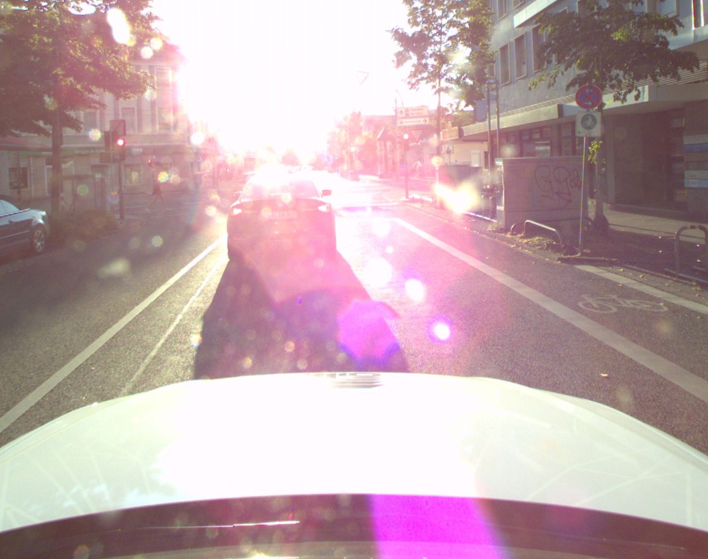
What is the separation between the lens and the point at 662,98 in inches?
474

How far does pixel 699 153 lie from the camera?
42.4ft

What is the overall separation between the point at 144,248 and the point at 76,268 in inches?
78.2

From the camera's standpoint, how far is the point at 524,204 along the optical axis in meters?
12.4

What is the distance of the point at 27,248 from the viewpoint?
1084cm

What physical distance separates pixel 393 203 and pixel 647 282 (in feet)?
50.9

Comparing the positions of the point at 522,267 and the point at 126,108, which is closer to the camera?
the point at 522,267

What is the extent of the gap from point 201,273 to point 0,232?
184 inches

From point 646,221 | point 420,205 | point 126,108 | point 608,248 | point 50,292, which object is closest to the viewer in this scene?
point 50,292

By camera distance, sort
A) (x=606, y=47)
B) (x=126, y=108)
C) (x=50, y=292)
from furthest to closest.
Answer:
(x=126, y=108)
(x=606, y=47)
(x=50, y=292)

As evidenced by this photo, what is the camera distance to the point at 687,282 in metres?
7.12

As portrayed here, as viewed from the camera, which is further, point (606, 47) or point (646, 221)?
point (646, 221)

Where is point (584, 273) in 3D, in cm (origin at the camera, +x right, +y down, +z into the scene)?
(320, -13, 783)

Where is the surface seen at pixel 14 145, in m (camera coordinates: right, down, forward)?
(-9.85, -3.76, 14.66)

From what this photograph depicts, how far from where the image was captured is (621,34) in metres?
9.25

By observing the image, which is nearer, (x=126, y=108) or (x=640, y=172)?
(x=640, y=172)

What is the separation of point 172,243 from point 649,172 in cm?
1404

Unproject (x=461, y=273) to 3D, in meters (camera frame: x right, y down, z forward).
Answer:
(1.50, -0.12, 7.82)

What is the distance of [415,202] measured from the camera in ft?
73.1

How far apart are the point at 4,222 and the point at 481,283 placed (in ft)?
28.6

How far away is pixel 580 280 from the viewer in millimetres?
7354

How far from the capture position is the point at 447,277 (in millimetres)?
7578

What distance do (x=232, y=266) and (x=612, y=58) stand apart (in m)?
7.15
